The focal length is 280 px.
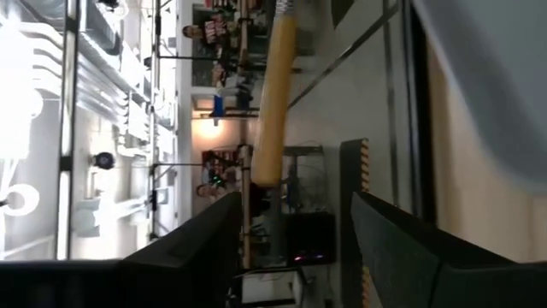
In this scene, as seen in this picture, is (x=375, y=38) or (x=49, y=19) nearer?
(x=375, y=38)

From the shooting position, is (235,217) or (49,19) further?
(49,19)

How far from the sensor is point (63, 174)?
99.52 inches

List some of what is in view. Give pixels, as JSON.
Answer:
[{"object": "orange handle", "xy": [273, 94]}]

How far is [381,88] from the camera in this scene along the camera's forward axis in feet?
6.243

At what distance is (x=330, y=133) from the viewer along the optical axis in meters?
2.795

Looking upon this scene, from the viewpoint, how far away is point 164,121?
3.939m

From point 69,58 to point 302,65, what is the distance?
2567 millimetres

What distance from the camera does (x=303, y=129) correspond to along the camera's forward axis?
11.999 ft

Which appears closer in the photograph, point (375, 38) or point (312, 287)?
point (375, 38)

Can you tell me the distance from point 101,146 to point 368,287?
326.6 cm

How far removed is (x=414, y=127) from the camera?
0.309 metres

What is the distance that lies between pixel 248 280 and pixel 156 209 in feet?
5.179

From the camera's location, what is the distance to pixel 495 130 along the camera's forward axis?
0.716 ft

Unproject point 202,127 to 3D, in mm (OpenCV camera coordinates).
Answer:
(-1054, -421, 3992)

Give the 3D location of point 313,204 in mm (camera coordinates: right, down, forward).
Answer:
(446, 571, 3260)

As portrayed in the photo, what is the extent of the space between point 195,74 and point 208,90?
295mm

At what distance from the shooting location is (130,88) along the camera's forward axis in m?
3.744
